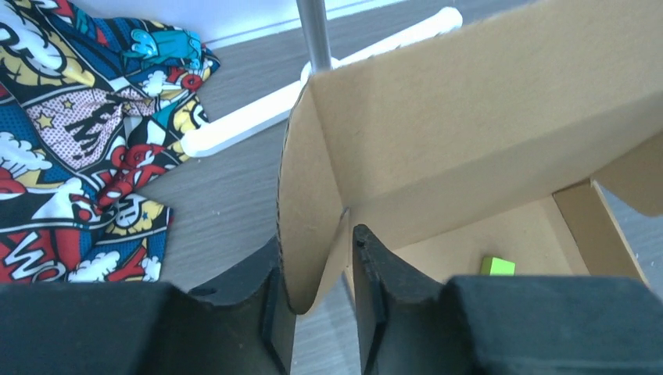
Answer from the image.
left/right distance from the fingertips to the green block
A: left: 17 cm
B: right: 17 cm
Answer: B
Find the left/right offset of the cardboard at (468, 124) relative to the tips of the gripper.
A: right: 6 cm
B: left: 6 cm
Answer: A
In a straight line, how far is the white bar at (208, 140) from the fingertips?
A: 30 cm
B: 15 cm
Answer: A
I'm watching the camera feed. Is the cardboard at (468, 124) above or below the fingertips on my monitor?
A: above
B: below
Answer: A
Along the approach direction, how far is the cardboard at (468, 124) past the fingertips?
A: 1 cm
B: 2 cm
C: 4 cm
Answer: B
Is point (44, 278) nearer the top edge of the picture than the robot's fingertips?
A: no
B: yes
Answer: A
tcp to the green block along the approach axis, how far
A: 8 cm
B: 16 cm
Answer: A
